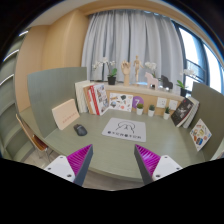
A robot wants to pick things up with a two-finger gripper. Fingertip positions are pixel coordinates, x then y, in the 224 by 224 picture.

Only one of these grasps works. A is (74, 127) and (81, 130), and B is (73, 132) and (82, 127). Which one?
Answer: B

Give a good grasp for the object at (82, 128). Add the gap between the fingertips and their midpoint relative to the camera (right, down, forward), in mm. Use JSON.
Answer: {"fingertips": [[74, 134], [86, 128]], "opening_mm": 86, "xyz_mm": [-189, 118, 494]}

